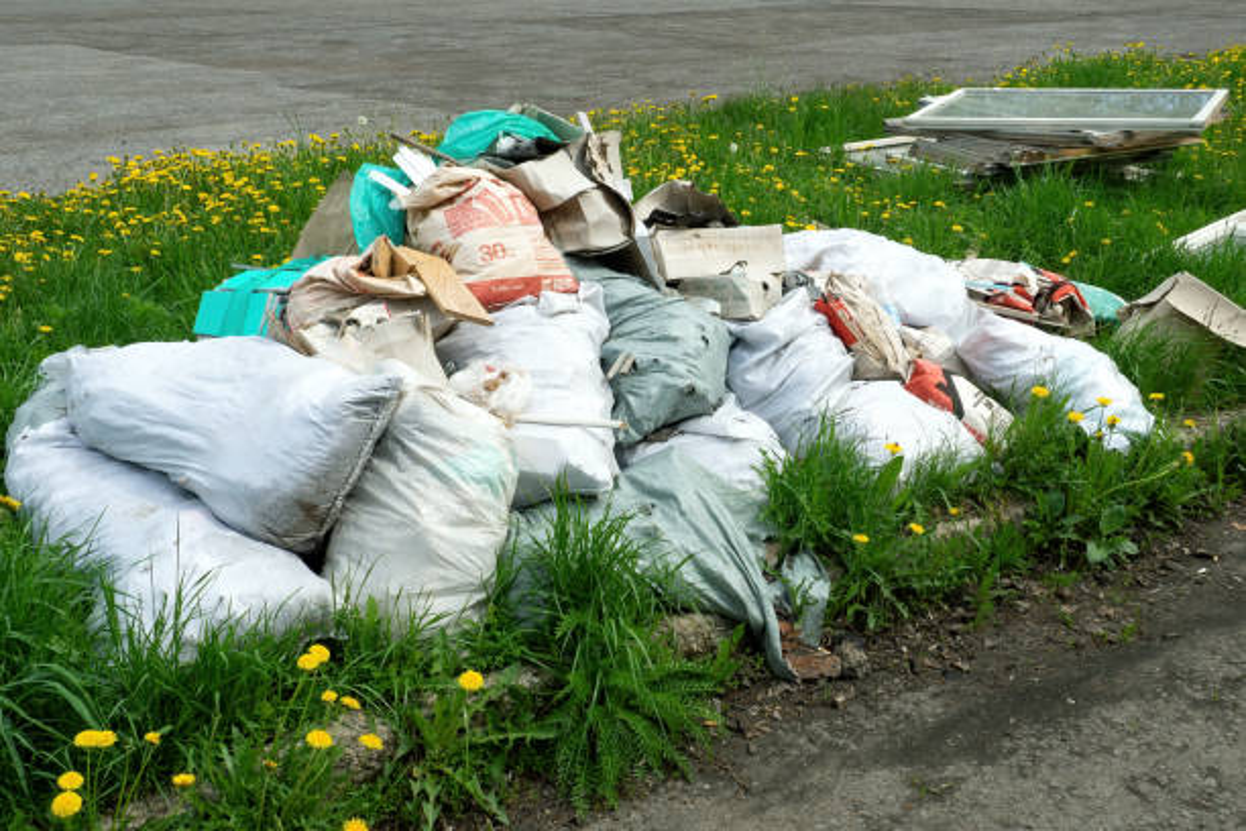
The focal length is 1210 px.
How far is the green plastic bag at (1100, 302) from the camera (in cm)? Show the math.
Edges: (1072, 280), (1125, 307)
True size ≈ 21.9 cm
Size in pixels = √((1125 − 1072)² + (307 − 280)²) = 59 px
Depth = focal length × true size ÷ size in pixels = 1210 × 21.9 ÷ 59 = 449.1 cm
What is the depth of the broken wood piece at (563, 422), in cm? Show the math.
Edges: (513, 419), (624, 425)
True size ≈ 26.5 cm
Size in pixels = √((624 − 513)² + (425 − 419)²) = 111 px
Depth = focal length × true size ÷ size in pixels = 1210 × 26.5 ÷ 111 = 288.9 cm
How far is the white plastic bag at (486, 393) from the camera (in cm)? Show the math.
Edges: (452, 374), (522, 414)
True size ≈ 19.7 cm
Size in pixels = √((522 − 452)² + (414 − 374)²) = 81 px
Depth = focal length × true size ÷ size in pixels = 1210 × 19.7 ÷ 81 = 294.3 cm
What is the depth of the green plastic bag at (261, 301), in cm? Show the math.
Edges: (194, 334), (328, 257)
True size ≈ 44.7 cm
Size in pixels = √((328 − 194)² + (334 − 257)²) = 155 px
Depth = focal length × true size ÷ size in pixels = 1210 × 44.7 ÷ 155 = 348.9 cm
